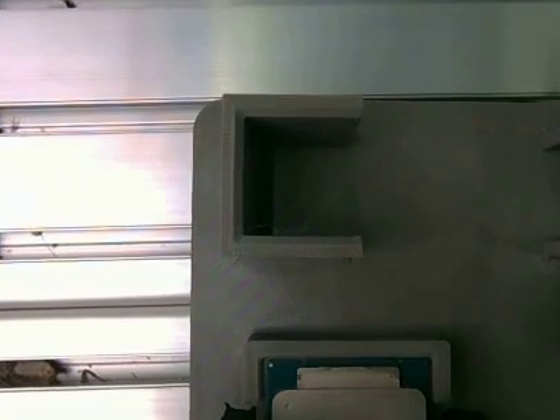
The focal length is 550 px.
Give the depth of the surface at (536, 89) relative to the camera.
about 16.9 cm
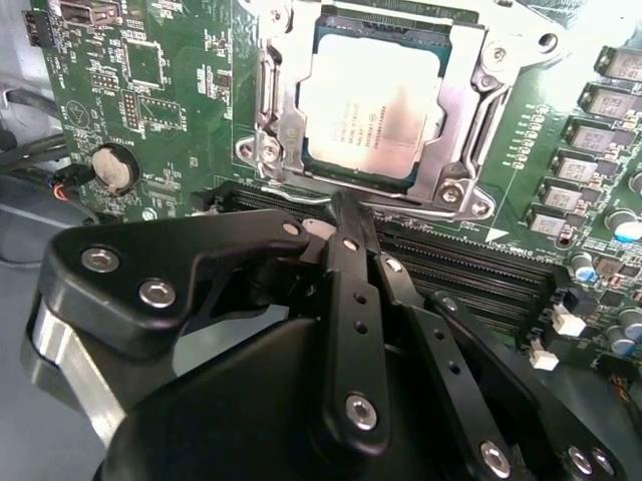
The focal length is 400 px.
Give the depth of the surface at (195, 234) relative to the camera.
about 9.0 cm
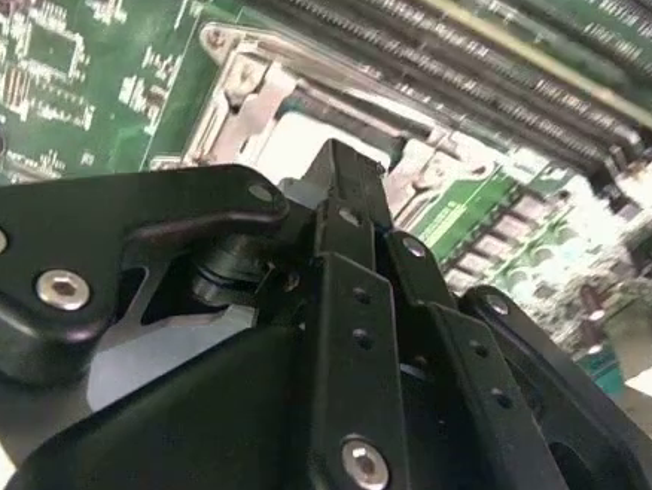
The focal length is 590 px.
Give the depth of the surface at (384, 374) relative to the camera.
about 8.0 cm
